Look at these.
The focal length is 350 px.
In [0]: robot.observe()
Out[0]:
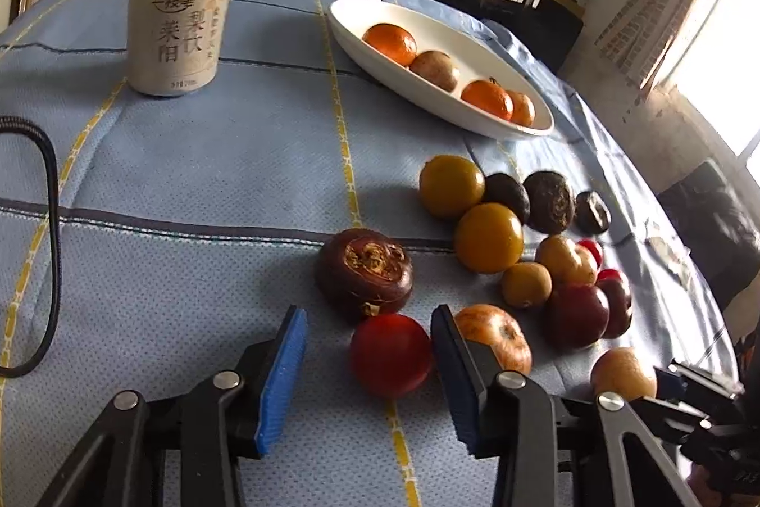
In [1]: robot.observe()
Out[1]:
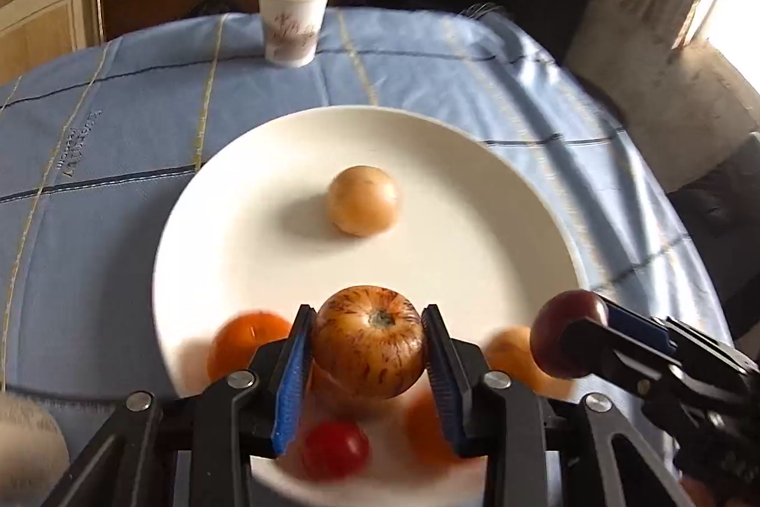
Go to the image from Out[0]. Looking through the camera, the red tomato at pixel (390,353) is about 11.0 centimeters away.
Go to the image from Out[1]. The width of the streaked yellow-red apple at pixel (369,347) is 3.4 centimeters.
